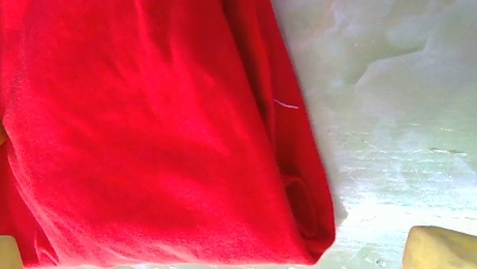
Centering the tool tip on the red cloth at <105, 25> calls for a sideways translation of 2 in left.
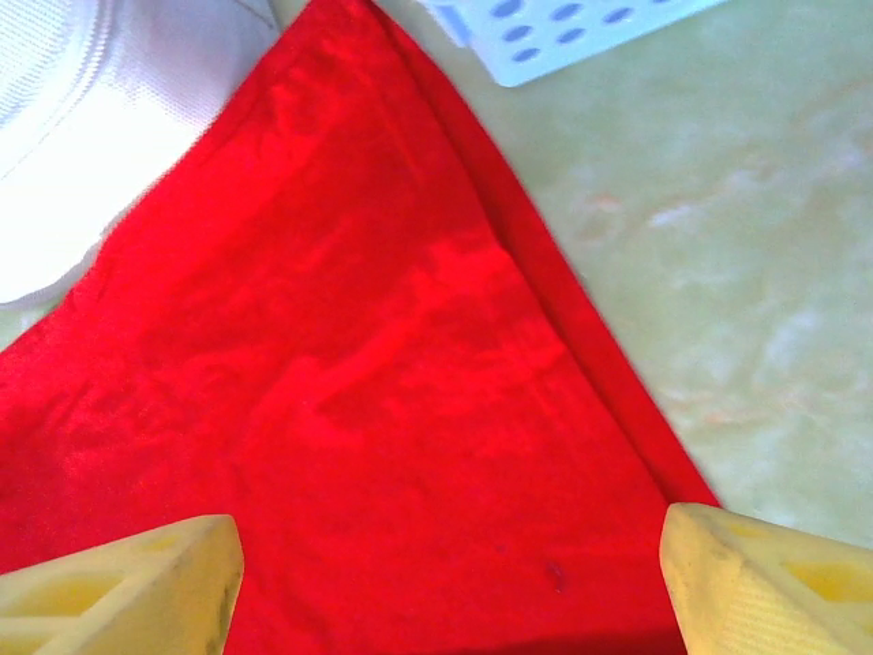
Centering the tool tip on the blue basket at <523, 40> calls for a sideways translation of 1 in right.
